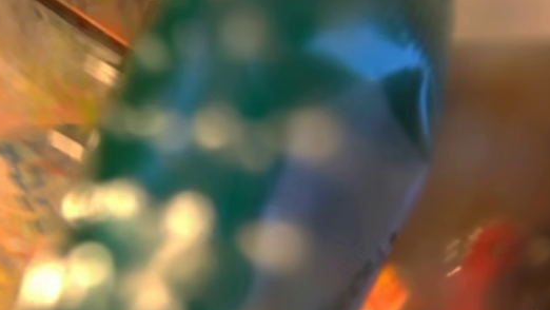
Kindly provide the distance between the point at (59, 191) and the point at (83, 14).
a) 0.204 m b) 0.531 m c) 0.329 m d) 0.858 m

b

The point at (508, 248) — depth?
a) 1.124 m b) 0.265 m c) 0.129 m d) 0.546 m

b

Is the distance from the camera to the point at (521, 269) smaller than the distance from the camera to the point at (7, 59)?
a) No b) Yes

b

Checking: how far is the point at (59, 191) from my camera right now?
a) 0.686 m b) 1.026 m

b

Estimate the distance that separates the point at (7, 59) and the point at (521, 269).
a) 0.550 m b) 0.259 m c) 1.171 m

c

How far into the scene is the point at (48, 209), counting from the camera?
a) 1.051 m b) 0.690 m

a

